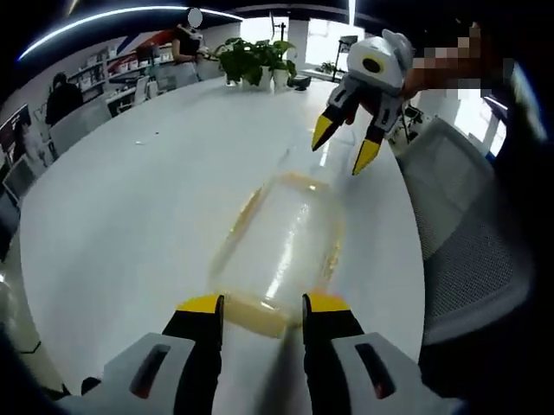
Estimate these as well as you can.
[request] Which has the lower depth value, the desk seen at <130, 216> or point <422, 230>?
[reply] Pretty sure it's the desk seen at <130, 216>.
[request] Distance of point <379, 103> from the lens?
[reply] Around 7.1 inches.
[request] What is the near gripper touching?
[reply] A clear plastic object with yellowish edges
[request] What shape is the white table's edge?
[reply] The white table has a curved, rounded edge.
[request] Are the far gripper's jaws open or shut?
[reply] Open
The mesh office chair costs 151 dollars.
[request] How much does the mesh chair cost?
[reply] 151 dollars
